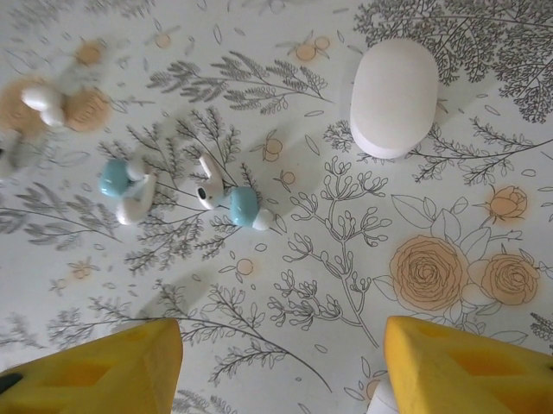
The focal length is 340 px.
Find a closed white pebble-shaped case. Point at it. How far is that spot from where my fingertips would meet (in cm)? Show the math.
Where the fingertips would meet: at (283, 335), depth ~ 9.3 cm
Closed white pebble-shaped case: at (393, 97), depth ~ 16.4 cm
Ahead = object depth - fingertip depth = 16.4 - 9.3 = 7.1 cm
Right of the fingertips ~ 5.5 cm
Down from the fingertips ~ -8.9 cm
Straight-line distance = sqrt(ahead**2 + right**2 + down**2) = sqrt(7.1**2 + 5.5**2 + (-8.9)**2) = 12.6 cm
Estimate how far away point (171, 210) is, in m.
0.194
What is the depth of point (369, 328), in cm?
17.5
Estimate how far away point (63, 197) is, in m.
0.201
